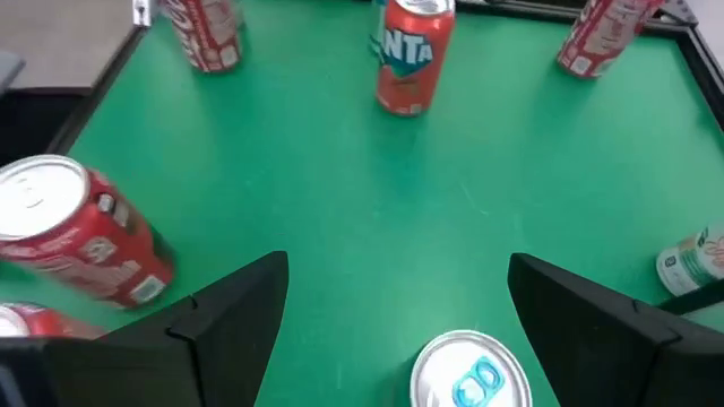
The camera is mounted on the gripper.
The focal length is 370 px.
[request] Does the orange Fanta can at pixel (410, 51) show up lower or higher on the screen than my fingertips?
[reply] The orange Fanta can at pixel (410, 51) is higher in the image.
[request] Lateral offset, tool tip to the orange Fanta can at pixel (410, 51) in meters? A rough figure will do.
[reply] Maybe 0.03 metres right.
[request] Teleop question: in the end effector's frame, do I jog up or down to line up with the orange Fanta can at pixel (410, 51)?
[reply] Move the gripper up.
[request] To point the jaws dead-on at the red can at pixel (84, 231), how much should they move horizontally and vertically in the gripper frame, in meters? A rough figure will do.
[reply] It's 0.17 metres left and 0.03 metres down.
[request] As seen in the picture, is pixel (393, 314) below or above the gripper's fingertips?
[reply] Pixel (393, 314) appears below the gripper's fingertips in the picture.
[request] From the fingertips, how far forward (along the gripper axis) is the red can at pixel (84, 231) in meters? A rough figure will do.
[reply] About 0.09 metres along the axis.
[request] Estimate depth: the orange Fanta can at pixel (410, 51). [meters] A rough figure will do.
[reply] About 0.34 metres from the camera.
